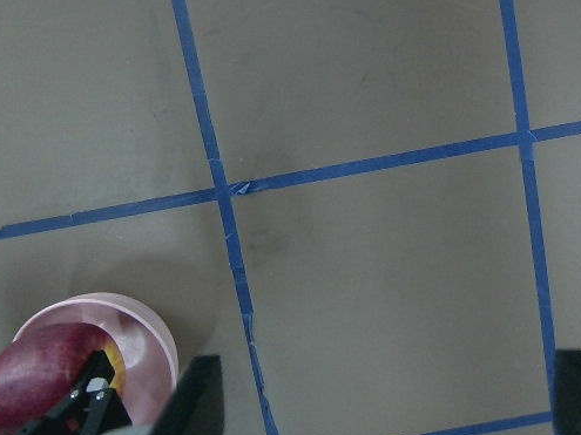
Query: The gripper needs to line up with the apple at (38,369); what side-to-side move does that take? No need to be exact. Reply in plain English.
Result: Around 8 in to the left.
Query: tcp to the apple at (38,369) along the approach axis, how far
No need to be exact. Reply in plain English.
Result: Roughly 6 in ahead of the tips.
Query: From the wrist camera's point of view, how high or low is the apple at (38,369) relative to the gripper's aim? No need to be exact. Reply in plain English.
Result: That's 3 in down, gripper frame.
